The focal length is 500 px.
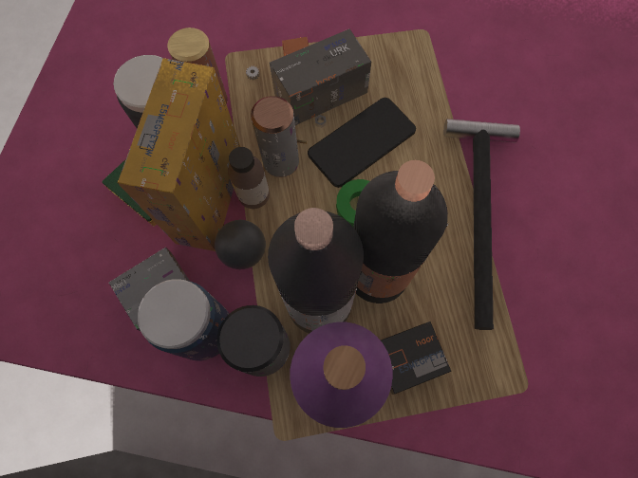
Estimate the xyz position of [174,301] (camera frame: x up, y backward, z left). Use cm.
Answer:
(-6.7, -54.8, 15.5)

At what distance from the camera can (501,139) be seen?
2.422ft

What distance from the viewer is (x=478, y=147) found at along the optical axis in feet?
2.38

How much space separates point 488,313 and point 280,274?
1.101 ft

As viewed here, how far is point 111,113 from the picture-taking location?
0.78 meters

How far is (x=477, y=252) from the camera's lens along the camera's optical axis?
67.7 centimetres

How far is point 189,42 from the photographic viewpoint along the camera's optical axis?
2.149 ft

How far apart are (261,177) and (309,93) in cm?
14.9

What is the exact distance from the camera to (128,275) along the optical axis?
2.193ft

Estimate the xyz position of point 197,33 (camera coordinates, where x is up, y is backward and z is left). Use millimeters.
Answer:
(267, -659, 157)

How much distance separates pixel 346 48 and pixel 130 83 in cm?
29.6

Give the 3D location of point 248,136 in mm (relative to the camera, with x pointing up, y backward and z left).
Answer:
(156, -762, 106)

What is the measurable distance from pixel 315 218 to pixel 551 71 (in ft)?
2.02

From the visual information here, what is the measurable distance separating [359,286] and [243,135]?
0.30 m

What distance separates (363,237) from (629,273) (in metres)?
0.46

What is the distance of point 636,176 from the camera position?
733 mm

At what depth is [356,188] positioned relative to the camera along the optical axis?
712 mm

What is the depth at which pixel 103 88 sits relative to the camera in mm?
792
